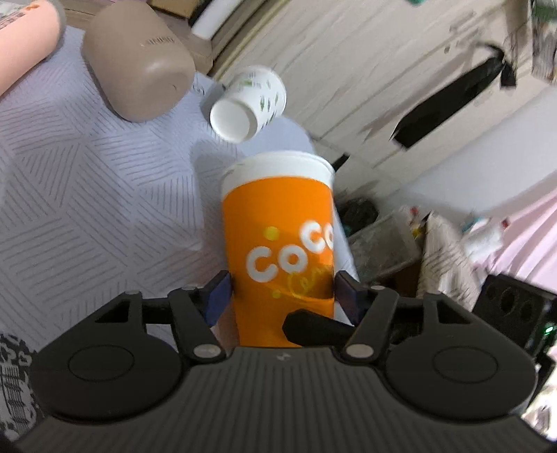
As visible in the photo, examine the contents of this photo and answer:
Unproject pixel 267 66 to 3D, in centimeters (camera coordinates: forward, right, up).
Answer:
(51.6, -3.1, 33.4)

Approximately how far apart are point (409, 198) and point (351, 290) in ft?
4.31

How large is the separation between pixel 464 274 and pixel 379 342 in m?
0.66

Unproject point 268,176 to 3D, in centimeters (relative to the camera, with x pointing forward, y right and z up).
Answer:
(14.4, -0.7, 2.1)

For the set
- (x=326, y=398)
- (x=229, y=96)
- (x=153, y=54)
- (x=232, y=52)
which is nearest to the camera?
(x=326, y=398)

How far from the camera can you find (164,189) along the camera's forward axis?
18.1 cm

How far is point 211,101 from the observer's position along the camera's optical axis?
0.27 metres

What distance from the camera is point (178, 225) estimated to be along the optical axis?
176 mm

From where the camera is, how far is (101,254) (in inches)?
4.99

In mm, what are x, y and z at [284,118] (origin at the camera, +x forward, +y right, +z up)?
(381, 5, 148)

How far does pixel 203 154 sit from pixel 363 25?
49.7 centimetres

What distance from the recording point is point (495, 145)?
920 millimetres

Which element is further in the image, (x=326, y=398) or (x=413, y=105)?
(x=413, y=105)

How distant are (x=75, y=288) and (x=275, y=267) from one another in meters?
0.12

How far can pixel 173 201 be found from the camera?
0.18 m

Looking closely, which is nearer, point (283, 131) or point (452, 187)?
point (283, 131)

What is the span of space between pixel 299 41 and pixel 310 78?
0.11 meters

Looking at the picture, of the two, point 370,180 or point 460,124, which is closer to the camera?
point 460,124

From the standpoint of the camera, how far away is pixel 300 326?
0.12 m

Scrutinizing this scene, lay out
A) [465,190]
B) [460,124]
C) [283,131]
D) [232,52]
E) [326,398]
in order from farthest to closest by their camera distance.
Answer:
[465,190] > [460,124] > [232,52] > [283,131] > [326,398]

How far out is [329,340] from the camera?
10.6cm

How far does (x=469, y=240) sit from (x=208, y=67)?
0.88 meters

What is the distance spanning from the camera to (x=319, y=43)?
48.1 centimetres
